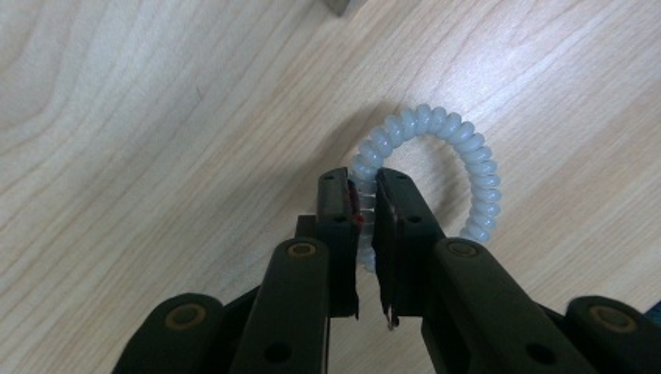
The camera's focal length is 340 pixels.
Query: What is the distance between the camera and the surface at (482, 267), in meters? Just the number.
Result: 0.066
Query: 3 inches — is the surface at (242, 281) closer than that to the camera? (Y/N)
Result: N
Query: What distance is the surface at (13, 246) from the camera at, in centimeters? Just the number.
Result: 11.8
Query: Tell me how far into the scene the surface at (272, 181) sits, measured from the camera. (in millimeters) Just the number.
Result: 118
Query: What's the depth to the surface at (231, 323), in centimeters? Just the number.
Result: 6.2
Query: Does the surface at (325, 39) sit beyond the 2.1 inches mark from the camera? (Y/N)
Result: Y
